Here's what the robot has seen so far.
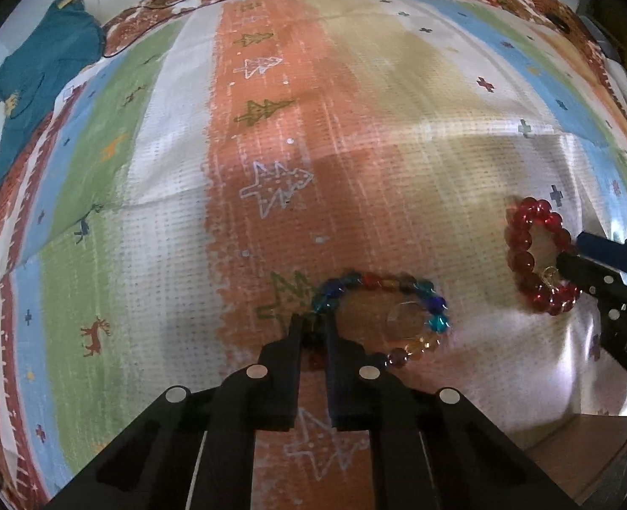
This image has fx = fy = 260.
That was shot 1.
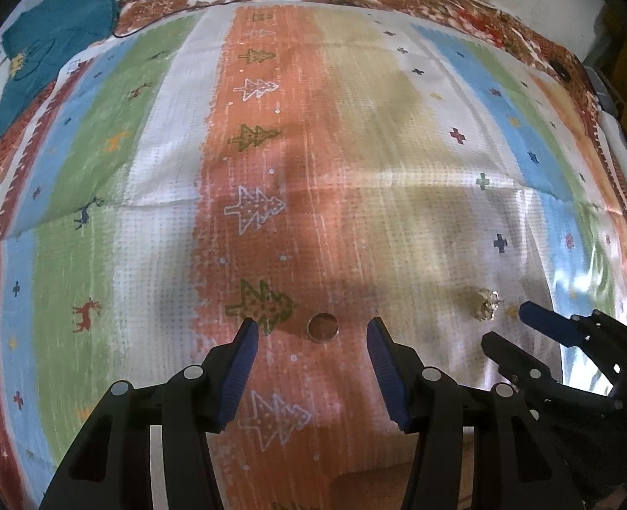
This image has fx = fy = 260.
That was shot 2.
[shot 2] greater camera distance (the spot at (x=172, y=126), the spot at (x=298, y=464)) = spot at (x=172, y=126)
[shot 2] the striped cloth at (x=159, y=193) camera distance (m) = 0.164
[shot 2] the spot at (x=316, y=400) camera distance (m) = 0.136
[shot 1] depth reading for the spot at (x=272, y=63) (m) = 0.177
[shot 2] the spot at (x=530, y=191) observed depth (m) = 0.192
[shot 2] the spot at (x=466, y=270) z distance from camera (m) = 0.168
